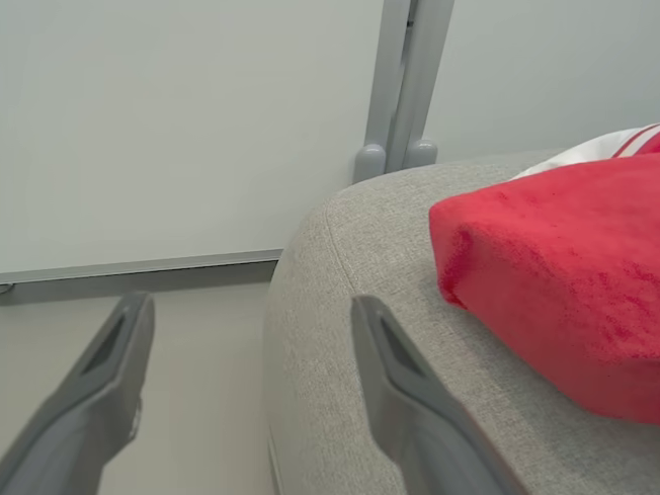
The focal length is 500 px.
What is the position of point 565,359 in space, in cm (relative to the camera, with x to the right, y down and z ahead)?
(8.3, 4.1, 19.4)

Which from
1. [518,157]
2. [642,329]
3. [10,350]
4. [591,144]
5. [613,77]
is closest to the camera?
[642,329]

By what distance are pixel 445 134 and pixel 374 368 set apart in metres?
0.63

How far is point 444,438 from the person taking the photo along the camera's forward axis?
3.04 inches

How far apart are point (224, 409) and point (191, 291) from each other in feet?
0.74

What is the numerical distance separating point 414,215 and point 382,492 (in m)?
0.17

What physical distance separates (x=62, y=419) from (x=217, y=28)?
0.53m

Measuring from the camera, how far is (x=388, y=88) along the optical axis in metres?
0.63

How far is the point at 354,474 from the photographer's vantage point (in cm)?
24.6

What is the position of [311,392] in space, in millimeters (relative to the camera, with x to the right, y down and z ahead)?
(-11, 87, 298)

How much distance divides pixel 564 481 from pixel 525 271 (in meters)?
0.08

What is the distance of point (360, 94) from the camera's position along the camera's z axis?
0.62 meters

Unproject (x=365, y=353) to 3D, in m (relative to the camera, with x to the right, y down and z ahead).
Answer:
(0.007, 0.021, 0.099)

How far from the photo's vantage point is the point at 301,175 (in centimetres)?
66.2

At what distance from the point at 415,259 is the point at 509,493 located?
237 millimetres

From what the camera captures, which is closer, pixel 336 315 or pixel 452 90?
pixel 336 315

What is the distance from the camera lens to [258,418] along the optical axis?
1.917 feet

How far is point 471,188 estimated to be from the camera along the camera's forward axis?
35.6 centimetres

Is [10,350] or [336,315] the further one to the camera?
[10,350]

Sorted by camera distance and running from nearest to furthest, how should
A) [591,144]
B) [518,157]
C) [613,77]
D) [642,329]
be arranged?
[642,329], [591,144], [518,157], [613,77]

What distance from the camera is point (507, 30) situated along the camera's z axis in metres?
0.62

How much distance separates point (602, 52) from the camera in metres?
0.67
